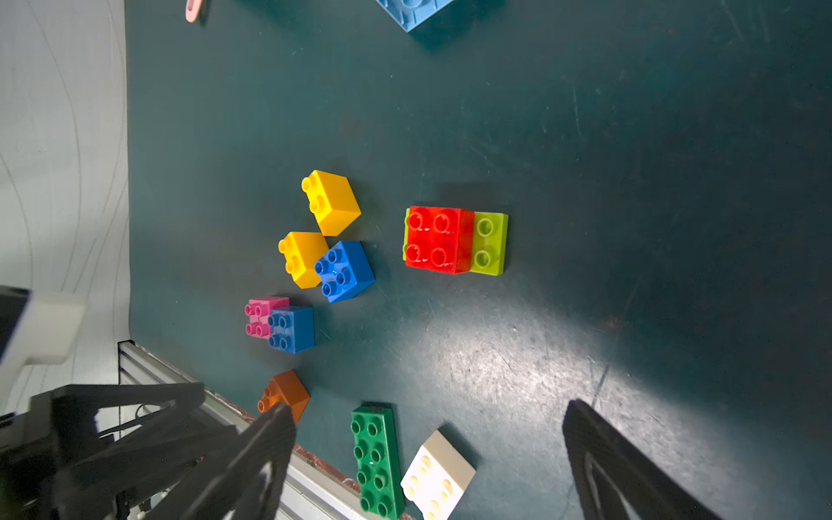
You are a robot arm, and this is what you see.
Input: Is the claw right of the yellow brick at (333, 204)? Write 1 for yes and 0 for no.
Output: 1
Input: Does the red lego brick at (440, 228) lie more than 14 millimeters from the gripper's line of approach? Write 1 for yes and 0 for no.
Output: 1
Input: If the gripper moves 130 millimeters forward, will its fingertips overshoot the red lego brick at (440, 228)? Write 1 for yes and 0 for no.
Output: 1
